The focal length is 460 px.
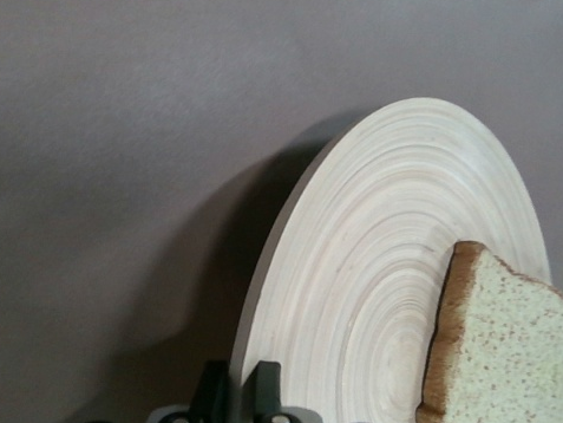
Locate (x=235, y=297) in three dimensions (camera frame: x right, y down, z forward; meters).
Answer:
(-0.020, 0.038, 0.199)

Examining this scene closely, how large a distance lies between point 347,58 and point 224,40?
0.08m

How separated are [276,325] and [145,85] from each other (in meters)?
0.10

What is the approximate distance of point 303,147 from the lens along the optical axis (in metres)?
0.23

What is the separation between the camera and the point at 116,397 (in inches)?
6.39

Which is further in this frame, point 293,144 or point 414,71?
point 414,71

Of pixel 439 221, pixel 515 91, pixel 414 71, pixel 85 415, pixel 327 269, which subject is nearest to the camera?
pixel 85 415

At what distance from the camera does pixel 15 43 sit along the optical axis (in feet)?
0.49

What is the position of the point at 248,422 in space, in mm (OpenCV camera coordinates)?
(-10, 65, 137)

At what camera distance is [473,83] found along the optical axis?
0.35 metres

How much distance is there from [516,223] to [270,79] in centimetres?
17.3

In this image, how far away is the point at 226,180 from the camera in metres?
0.20

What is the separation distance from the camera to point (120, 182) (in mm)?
170

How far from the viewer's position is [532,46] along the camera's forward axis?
0.43 metres

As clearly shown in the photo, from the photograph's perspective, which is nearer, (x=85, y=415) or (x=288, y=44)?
(x=85, y=415)

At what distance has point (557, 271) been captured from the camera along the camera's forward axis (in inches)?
17.37

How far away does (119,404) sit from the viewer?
0.16 metres

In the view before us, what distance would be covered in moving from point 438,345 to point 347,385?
0.07 metres

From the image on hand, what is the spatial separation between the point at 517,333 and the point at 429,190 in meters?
0.10

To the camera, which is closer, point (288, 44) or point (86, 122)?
point (86, 122)

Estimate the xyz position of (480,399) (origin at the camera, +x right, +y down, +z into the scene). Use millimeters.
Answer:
(104, 98, 235)

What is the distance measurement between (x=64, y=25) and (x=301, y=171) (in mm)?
120

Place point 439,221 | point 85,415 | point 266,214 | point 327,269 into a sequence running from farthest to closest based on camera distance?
point 439,221, point 266,214, point 327,269, point 85,415
